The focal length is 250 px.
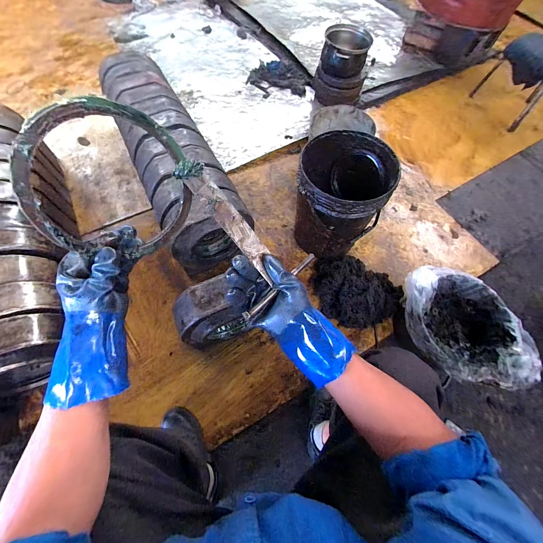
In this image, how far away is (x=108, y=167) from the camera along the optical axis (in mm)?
1255

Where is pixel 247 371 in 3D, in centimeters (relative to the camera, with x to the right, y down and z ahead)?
(-8.1, 33.8, 85.5)

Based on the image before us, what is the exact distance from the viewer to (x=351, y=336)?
91.8 cm

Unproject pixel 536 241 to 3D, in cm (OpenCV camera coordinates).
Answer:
(125.9, -14.2, 119.8)

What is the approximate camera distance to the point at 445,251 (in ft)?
3.700

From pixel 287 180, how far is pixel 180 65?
3.835ft

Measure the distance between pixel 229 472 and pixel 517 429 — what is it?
88.7 cm

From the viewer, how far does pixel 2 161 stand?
909 mm

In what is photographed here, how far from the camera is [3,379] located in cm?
67.3

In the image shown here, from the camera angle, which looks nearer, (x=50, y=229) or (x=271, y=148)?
(x=50, y=229)

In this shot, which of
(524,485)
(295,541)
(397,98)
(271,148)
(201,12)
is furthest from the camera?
(201,12)

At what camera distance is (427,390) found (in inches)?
15.89

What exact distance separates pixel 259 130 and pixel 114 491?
1.472 metres

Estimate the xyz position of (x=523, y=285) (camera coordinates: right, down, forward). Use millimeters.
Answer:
(1194, 68, 1197)

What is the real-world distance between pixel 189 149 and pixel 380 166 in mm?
639

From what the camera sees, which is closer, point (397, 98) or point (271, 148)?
point (271, 148)

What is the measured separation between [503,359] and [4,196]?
165.1 cm

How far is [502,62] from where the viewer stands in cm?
136.2

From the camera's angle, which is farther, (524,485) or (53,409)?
(524,485)

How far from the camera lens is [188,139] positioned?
89.8cm

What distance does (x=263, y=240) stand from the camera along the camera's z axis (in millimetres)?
1105

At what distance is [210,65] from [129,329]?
5.539 ft

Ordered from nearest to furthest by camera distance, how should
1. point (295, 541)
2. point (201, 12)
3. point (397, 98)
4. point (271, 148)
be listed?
point (295, 541) → point (271, 148) → point (397, 98) → point (201, 12)
